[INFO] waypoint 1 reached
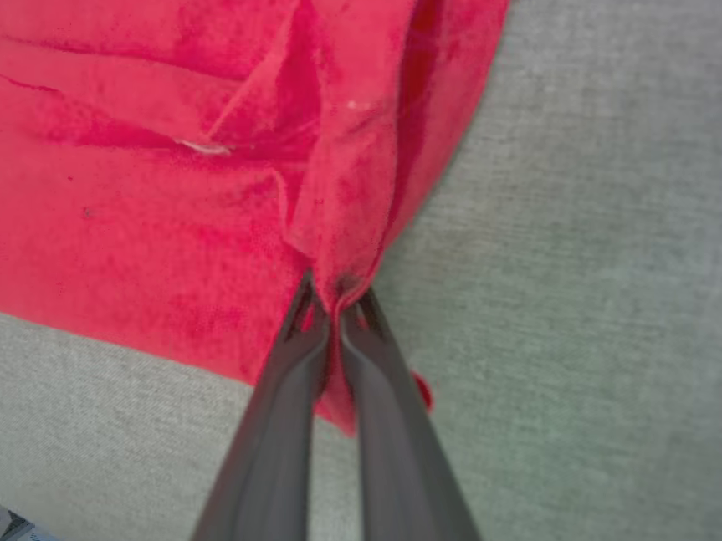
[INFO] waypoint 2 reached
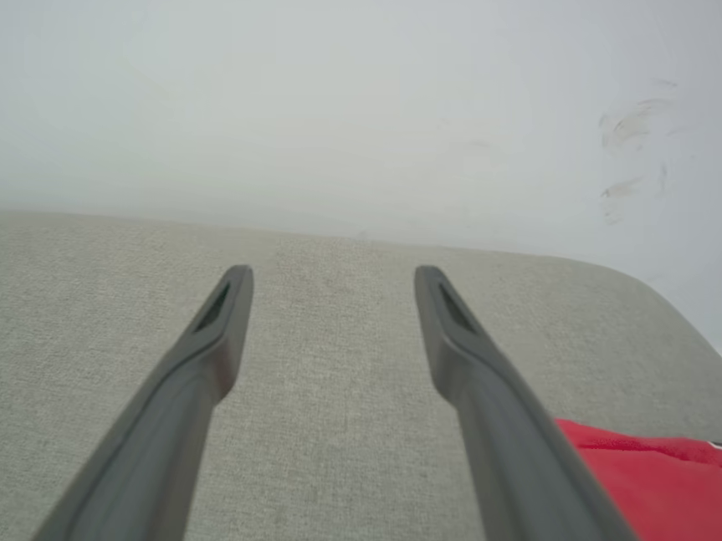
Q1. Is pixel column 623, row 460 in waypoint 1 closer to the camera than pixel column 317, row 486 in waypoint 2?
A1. Yes.

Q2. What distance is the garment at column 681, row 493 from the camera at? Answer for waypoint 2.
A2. 20.3 centimetres.

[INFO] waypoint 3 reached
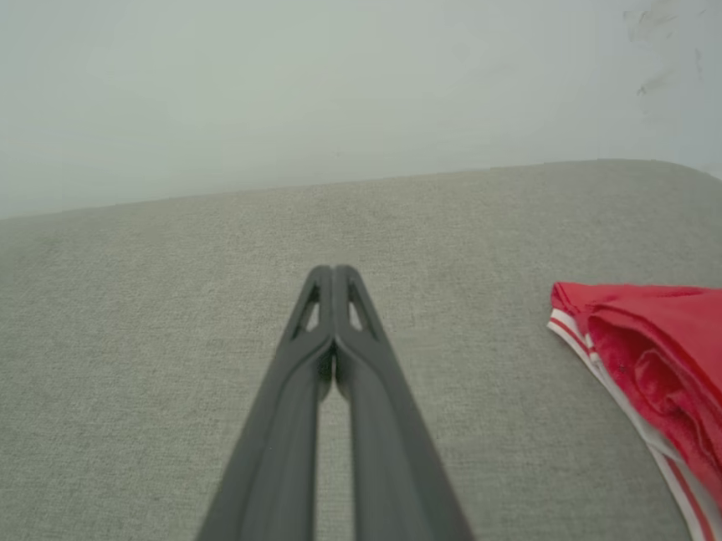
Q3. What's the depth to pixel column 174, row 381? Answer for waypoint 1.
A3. 12.7 centimetres.

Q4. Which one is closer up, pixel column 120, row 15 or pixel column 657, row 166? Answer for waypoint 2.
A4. Pixel column 120, row 15.

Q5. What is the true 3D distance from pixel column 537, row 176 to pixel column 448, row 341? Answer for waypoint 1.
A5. 4.5 centimetres.

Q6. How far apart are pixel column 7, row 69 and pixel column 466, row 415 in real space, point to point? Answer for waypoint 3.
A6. 77.3 centimetres.

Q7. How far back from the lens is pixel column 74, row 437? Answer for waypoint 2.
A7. 22.1 centimetres.

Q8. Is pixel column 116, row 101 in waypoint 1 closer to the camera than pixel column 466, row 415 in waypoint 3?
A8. Yes.

